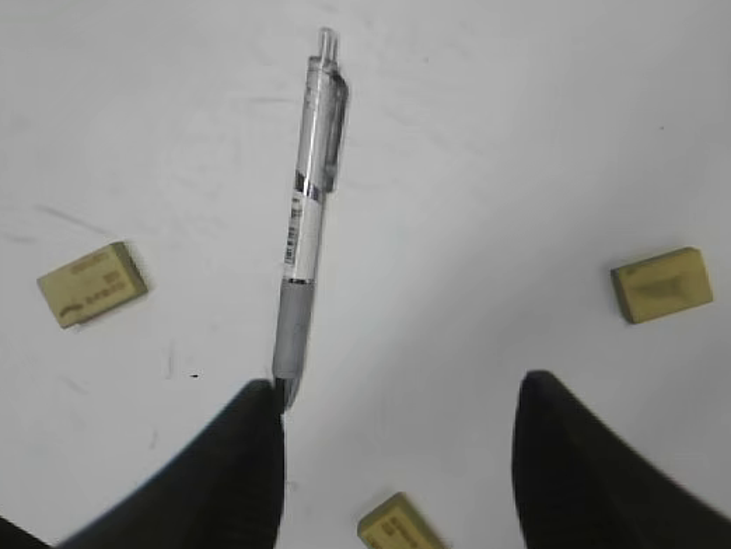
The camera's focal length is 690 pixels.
- the pen left/right of gripper: Left
- remaining fingertip advance to the pen: 0.152 m
